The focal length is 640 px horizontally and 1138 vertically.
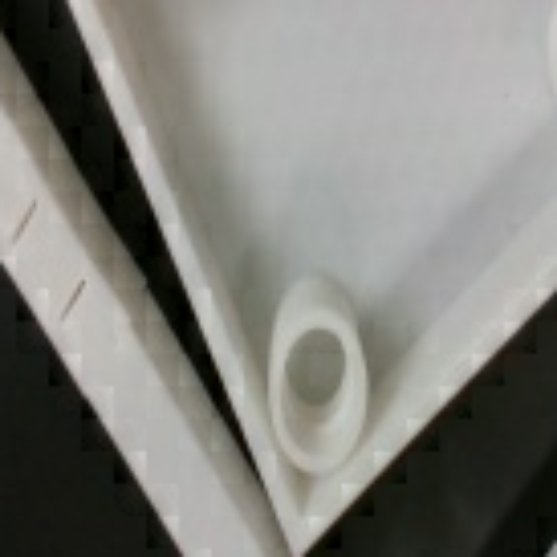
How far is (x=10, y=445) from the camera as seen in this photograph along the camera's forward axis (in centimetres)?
23.7

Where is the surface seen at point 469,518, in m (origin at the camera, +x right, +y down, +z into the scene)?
(0.073, 0.052, 0.243)

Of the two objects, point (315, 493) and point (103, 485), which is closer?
point (315, 493)

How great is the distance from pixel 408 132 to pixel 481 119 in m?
0.03

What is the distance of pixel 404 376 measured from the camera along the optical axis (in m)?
0.22

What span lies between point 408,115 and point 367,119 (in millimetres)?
14

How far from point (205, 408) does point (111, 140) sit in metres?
0.06

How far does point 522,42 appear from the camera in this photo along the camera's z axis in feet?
0.71

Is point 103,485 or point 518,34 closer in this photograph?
point 518,34

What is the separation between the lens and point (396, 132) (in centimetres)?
22.1

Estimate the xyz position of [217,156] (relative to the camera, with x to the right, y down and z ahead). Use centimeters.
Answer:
(-2.1, -2.4, 22.1)

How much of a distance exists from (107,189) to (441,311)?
0.12 m

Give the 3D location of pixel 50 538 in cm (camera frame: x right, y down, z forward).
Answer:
(-8.6, 5.5, 24.3)

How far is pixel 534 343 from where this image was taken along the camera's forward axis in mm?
235

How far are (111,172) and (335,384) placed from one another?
0.09 metres

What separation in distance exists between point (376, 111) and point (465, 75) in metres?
0.03

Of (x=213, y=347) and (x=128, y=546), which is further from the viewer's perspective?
(x=128, y=546)

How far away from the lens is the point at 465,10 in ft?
0.71

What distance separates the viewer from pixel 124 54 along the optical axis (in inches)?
7.96

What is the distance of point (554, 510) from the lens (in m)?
0.24

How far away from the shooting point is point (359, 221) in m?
0.23
